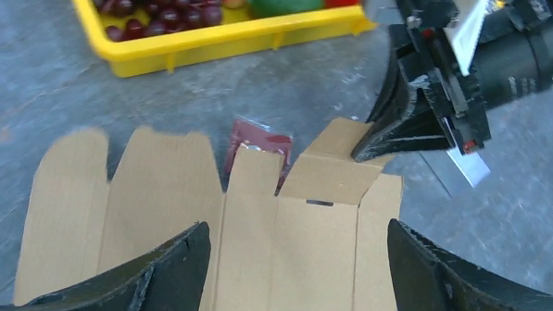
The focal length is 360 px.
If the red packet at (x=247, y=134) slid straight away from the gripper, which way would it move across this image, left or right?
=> left
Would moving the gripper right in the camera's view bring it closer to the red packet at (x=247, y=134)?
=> no
